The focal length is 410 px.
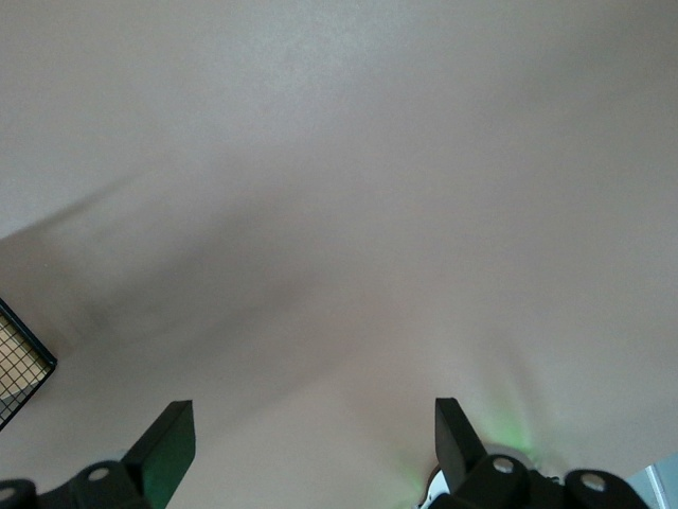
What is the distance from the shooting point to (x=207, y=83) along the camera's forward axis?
43.2 centimetres

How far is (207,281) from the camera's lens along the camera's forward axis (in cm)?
50.0

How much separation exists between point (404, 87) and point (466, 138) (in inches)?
3.90

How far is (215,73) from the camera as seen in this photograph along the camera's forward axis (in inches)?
16.93

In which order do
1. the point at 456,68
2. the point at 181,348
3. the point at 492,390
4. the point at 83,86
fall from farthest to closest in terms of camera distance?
the point at 492,390 > the point at 181,348 > the point at 456,68 > the point at 83,86

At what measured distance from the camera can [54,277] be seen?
46.9 cm

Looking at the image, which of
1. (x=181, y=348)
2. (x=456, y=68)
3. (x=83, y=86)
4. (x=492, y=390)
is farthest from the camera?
(x=492, y=390)

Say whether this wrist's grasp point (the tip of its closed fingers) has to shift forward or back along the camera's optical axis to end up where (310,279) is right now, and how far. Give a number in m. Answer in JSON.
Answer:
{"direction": "forward", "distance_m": 0.358}

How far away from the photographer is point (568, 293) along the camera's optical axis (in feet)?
1.945

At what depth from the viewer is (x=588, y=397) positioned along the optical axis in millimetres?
664

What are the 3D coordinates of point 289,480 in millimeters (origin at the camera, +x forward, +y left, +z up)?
(621, 79, -342)

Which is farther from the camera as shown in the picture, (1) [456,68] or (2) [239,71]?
(1) [456,68]

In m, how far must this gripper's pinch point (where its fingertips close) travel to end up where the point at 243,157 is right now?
0.357

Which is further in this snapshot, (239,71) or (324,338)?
(324,338)

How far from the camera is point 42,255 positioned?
45.9cm

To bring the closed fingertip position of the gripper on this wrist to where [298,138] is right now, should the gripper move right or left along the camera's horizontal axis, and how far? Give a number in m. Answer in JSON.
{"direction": "left", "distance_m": 0.038}

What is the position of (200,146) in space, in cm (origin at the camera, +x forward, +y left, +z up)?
(45.1, 15.5, 12.1)

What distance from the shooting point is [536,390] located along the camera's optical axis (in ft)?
2.108

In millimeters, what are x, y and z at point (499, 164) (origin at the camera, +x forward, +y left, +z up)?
(513, -198, 115)

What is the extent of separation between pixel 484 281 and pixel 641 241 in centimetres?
24.2

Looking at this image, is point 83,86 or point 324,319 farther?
point 324,319

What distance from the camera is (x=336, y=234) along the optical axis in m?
0.508

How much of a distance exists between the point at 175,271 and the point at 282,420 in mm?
261

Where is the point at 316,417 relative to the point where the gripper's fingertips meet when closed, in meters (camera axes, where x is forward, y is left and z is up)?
(0.428, 0.026, -0.173)

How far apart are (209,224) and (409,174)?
24.6 centimetres

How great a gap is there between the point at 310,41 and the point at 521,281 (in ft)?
1.354

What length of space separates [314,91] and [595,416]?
0.681 metres
